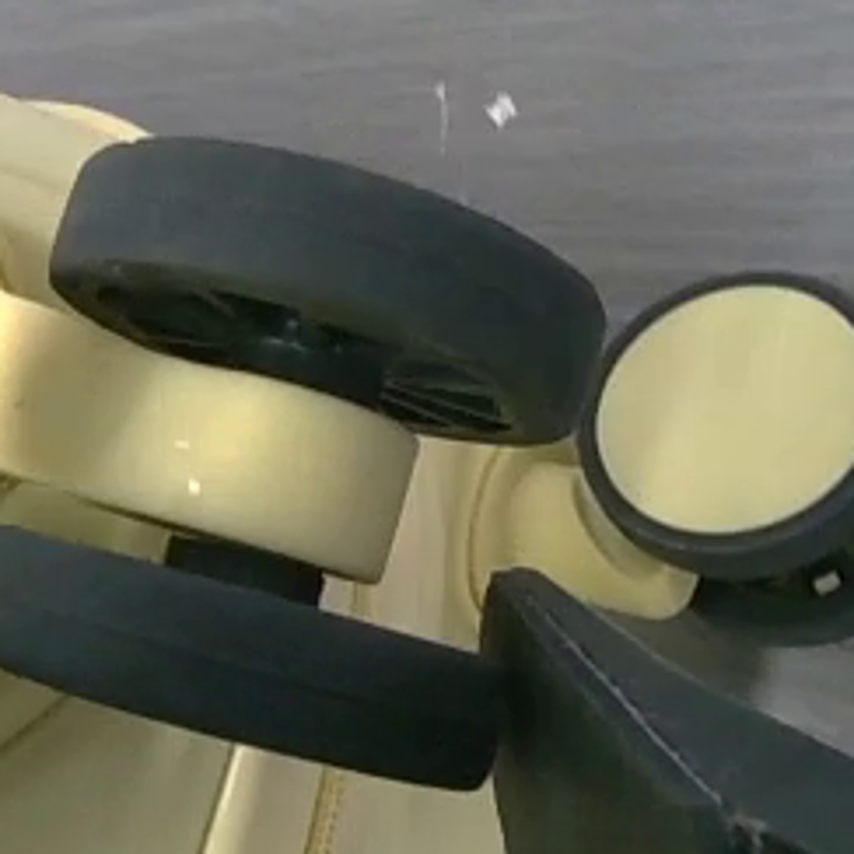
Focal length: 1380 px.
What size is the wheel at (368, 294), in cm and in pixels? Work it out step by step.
True size ≈ 4.6 cm
Edge pixels: (70, 200), (594, 365)
Size in pixels = √((594 − 70)² + (365 − 200)²) = 549 px
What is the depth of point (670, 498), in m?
0.234
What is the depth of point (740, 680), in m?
0.271
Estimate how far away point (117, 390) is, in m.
0.125
